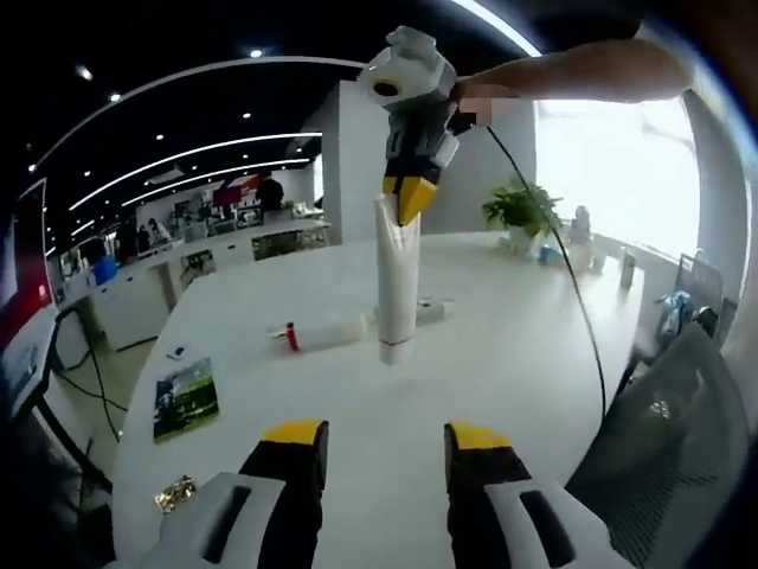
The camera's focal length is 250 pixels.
Operator: Which way would a fan aimed from the long white squeeze tube at the potted plant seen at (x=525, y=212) push the air, left or right as seen by the camera?
A. left
B. right
Robot: B. right
Operator: If the arm adds an item to the left end of the row formed by the long white squeeze tube and the potted plant, which one does it go next to, the long white squeeze tube or the potted plant?
A. the potted plant
B. the long white squeeze tube
Robot: B. the long white squeeze tube
Operator: First claim: the potted plant is not nearer the camera than the long white squeeze tube. Second claim: the long white squeeze tube is not nearer the camera than the potted plant. Which is mistaken, the first claim or the second claim?
A. the first claim
B. the second claim
Robot: B. the second claim
Operator: Were the two exactly the same model, which would appear tinier in this gripper's view, the long white squeeze tube or the potted plant?
A. the long white squeeze tube
B. the potted plant
Robot: B. the potted plant
